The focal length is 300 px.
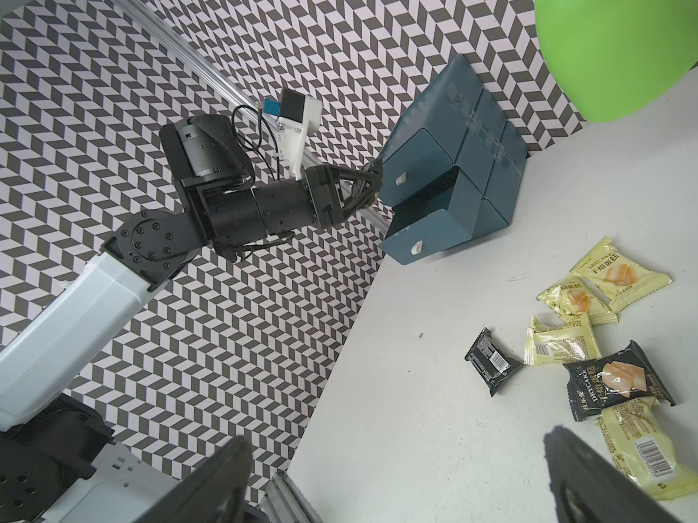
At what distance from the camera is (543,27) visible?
0.637ft

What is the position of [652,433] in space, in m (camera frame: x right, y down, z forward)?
(0.230, 0.122, 0.200)

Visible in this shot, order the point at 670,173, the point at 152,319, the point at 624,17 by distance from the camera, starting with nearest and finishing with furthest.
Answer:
the point at 624,17 → the point at 670,173 → the point at 152,319

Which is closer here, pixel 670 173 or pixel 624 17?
pixel 624 17

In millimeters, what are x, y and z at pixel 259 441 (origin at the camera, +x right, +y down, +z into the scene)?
(-219, 419, 743)

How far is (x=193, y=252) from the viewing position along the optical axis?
347 mm

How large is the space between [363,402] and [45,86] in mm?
886

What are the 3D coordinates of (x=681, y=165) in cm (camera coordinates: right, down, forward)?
(38.0, -10.4, 30.7)

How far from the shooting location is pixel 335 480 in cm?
49.4

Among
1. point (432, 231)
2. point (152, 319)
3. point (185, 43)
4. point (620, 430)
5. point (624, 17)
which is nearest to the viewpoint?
point (624, 17)

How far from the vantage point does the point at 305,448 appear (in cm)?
64.4

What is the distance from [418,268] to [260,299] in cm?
44.0

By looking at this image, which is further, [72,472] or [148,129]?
[148,129]

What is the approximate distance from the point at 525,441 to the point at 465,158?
0.379m

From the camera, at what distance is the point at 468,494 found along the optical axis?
0.304m

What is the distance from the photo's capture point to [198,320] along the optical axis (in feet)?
2.455

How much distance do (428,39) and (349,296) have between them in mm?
649

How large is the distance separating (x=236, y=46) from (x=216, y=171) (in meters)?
0.569

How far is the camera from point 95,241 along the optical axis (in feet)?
2.251

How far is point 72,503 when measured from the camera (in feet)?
1.142

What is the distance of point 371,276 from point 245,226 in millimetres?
656

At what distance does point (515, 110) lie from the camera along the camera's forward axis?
1.766ft

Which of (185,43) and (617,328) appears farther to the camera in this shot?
(185,43)
